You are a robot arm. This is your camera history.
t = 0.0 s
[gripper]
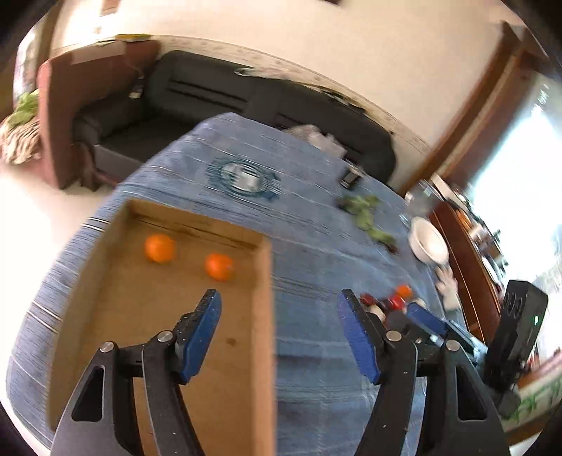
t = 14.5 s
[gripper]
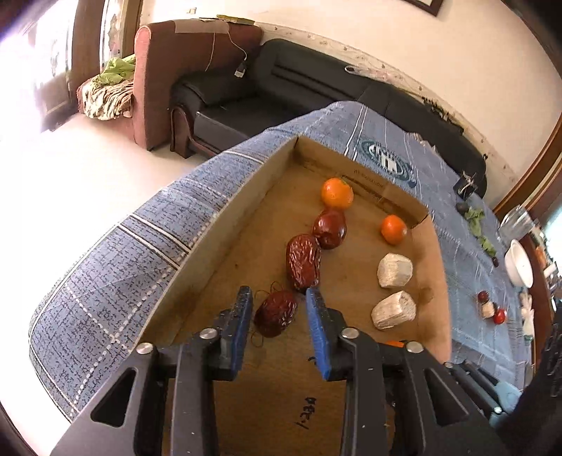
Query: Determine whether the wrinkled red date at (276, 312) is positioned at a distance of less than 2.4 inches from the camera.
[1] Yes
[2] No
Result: [2] No
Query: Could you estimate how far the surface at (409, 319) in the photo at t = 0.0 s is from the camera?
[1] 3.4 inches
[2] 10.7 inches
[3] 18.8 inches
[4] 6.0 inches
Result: [4] 6.0 inches
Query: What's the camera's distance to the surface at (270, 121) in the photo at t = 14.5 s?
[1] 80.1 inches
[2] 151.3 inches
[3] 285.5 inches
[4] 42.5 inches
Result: [4] 42.5 inches
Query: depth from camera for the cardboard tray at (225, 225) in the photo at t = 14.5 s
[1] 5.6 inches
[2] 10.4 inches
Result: [1] 5.6 inches
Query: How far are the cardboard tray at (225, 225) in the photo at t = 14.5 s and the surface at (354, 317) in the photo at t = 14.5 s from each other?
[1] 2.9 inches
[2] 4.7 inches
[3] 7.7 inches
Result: [2] 4.7 inches
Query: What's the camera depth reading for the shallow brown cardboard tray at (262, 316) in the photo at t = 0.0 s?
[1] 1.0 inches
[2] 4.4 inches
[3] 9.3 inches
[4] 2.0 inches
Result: [3] 9.3 inches
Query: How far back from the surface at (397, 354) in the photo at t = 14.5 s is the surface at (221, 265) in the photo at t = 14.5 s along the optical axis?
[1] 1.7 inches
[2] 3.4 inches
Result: [2] 3.4 inches
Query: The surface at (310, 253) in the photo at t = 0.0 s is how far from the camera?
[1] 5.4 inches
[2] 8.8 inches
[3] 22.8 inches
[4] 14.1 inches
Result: [4] 14.1 inches
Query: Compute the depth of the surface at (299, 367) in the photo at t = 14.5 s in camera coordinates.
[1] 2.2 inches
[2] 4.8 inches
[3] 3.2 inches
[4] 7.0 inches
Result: [2] 4.8 inches
